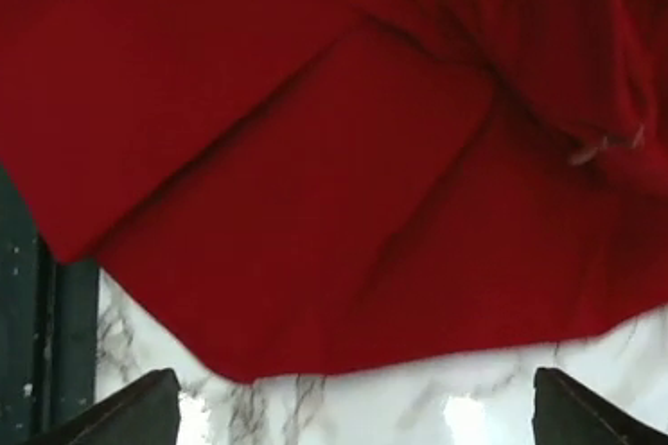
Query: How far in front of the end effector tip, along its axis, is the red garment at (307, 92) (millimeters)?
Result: 146 mm
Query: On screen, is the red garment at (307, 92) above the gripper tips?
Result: yes
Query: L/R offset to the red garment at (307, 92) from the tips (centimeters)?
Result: left: 2.0 cm
